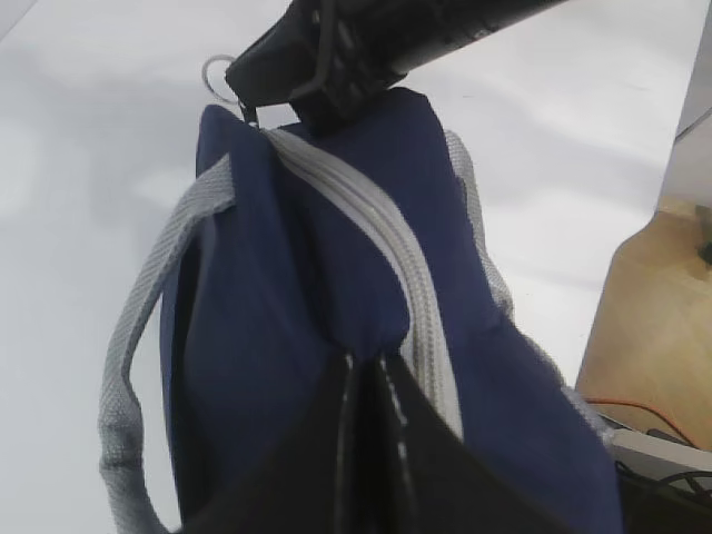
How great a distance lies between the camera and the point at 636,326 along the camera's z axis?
4.667 feet

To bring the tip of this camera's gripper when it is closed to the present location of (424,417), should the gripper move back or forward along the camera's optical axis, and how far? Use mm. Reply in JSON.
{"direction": "back", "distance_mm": 32}

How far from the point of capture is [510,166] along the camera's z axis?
19.78 inches

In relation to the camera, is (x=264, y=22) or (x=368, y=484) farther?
(x=264, y=22)

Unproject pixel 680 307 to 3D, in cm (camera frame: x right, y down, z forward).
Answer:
(84.8, 15.4, 144.6)

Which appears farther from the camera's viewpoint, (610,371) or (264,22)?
(610,371)

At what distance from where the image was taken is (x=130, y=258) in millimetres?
437

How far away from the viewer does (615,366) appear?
1.384 metres

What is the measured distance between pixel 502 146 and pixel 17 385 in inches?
17.32

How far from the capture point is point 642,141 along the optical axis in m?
0.528

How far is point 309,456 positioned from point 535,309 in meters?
0.405

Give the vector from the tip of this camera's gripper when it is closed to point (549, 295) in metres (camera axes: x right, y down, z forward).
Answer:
(0.158, 0.007, 0.337)

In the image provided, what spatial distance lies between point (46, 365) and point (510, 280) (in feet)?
1.195

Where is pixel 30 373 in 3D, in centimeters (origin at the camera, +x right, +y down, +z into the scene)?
(-23.5, 9.0, 39.9)

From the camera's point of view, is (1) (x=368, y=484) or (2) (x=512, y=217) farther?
(2) (x=512, y=217)

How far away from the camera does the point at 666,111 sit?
54.4cm

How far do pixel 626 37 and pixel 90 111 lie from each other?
530 mm

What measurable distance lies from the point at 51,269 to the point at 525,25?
0.497 meters

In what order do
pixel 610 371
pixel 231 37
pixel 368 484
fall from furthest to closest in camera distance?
pixel 610 371
pixel 231 37
pixel 368 484

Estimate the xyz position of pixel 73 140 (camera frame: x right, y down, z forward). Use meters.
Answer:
(-0.240, -0.092, 0.470)

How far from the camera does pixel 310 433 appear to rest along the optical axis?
0.276 feet

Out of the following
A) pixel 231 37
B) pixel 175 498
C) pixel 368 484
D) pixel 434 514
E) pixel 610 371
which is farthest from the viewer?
pixel 610 371

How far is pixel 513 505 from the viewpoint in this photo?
66mm

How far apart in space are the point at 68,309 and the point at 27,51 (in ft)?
0.824

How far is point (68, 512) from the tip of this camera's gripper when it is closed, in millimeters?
347

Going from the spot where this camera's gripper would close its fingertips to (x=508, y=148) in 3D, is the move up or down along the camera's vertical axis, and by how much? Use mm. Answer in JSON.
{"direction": "up", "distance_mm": 125}

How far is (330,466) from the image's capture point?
75 millimetres
